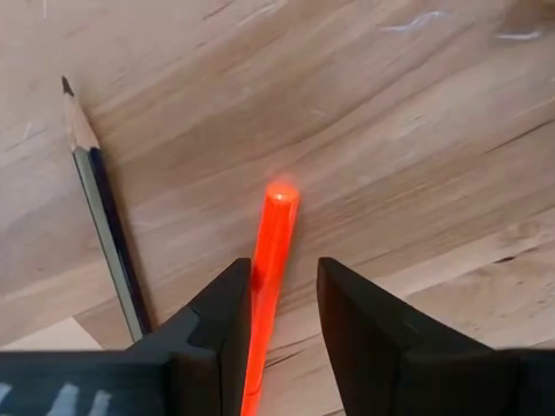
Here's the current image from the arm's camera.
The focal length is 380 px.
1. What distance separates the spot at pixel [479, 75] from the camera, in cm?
9.7 cm
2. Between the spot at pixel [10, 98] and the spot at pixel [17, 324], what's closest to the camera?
the spot at pixel [10, 98]
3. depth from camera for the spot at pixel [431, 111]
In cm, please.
10.1 cm
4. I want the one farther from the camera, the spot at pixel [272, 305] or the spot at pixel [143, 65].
the spot at pixel [272, 305]
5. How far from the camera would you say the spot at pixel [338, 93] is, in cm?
9.7 cm
